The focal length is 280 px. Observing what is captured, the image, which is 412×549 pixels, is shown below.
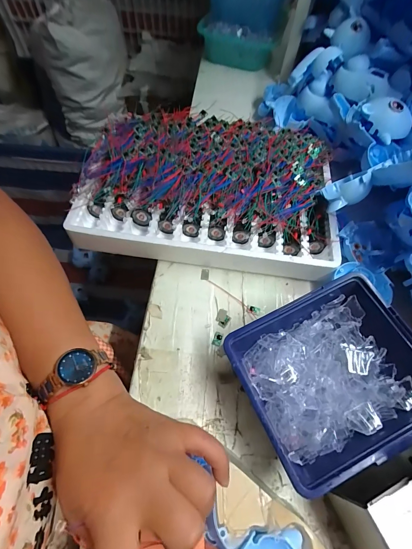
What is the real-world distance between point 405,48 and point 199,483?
572 mm

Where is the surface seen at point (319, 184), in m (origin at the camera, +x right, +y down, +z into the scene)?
(0.161, -0.128, 0.403)

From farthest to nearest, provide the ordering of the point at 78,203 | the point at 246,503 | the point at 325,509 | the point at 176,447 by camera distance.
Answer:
1. the point at 78,203
2. the point at 325,509
3. the point at 246,503
4. the point at 176,447

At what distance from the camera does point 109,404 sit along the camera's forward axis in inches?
8.67

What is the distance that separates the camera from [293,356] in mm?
295

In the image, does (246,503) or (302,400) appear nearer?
(246,503)

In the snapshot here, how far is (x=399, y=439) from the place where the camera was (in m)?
0.234

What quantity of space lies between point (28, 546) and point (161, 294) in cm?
23.7

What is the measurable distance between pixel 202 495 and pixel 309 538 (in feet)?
0.430

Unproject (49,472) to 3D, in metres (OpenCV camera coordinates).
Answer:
(-0.118, 0.149, 0.214)

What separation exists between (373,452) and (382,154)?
0.379 meters

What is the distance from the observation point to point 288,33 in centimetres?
56.1

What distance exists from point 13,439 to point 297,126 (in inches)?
19.99

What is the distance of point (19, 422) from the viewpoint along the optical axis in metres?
0.176

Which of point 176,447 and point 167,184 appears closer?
point 176,447

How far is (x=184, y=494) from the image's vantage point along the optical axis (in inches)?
6.80

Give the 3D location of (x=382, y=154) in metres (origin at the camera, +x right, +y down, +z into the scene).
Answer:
(0.252, -0.171, 0.407)

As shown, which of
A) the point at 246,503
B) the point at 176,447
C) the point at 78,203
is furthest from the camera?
the point at 78,203

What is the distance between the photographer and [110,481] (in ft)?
0.575

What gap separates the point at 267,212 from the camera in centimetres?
37.6

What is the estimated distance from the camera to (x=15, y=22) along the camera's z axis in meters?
1.057

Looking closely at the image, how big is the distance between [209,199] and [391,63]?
340 mm

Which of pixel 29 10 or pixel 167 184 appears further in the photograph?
pixel 29 10
